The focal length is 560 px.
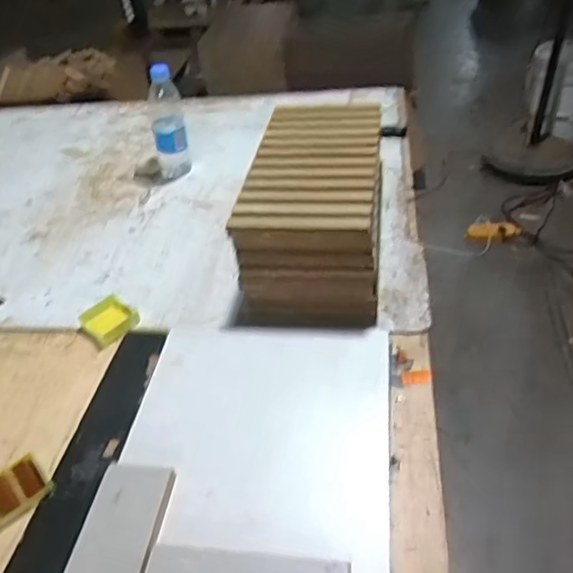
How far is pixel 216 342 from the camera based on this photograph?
0.748 meters

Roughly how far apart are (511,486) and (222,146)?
3.560ft

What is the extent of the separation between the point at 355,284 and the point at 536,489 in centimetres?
96.6

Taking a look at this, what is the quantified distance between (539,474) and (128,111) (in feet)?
4.473

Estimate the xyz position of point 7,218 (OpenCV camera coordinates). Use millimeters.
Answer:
(-524, -128, 1053)

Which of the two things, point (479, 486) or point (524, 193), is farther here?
point (524, 193)

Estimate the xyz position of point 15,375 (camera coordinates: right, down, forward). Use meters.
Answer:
(-0.371, 0.122, 0.767)

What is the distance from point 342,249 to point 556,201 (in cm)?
197.6

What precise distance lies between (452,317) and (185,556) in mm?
1409

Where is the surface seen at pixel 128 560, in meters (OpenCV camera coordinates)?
(-0.144, 0.250, 0.511)

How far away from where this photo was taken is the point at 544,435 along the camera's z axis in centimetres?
152.4

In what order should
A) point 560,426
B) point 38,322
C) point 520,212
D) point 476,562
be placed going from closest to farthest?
1. point 38,322
2. point 476,562
3. point 560,426
4. point 520,212

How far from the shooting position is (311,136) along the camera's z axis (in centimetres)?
88.6

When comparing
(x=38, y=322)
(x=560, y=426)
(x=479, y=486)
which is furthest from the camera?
(x=560, y=426)

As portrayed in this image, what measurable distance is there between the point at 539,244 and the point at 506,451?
1061mm

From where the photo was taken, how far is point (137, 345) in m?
0.774

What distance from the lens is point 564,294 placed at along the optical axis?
6.111 ft

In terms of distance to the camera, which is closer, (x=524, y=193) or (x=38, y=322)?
(x=38, y=322)

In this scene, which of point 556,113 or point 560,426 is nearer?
point 560,426

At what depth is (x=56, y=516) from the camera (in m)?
0.615

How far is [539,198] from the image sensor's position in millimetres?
2375

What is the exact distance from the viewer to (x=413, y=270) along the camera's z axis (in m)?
0.845

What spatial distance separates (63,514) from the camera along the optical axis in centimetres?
61.6
